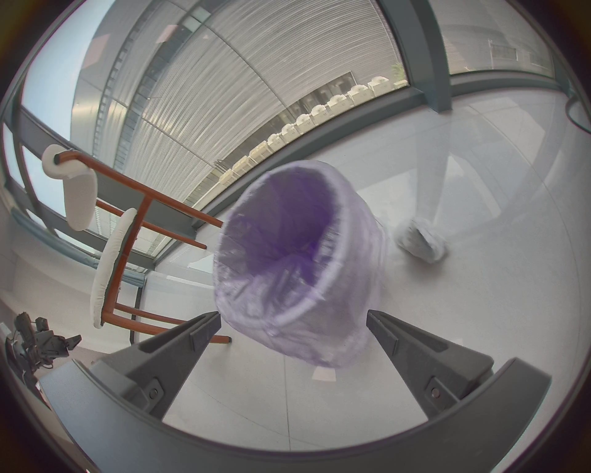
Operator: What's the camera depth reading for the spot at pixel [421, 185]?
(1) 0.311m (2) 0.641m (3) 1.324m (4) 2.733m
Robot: (1) 0.311m
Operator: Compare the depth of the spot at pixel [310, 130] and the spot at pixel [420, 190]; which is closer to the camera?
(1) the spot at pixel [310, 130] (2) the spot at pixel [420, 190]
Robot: (2) the spot at pixel [420, 190]
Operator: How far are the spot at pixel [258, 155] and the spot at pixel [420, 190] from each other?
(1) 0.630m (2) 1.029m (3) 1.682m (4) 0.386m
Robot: (1) 0.630m
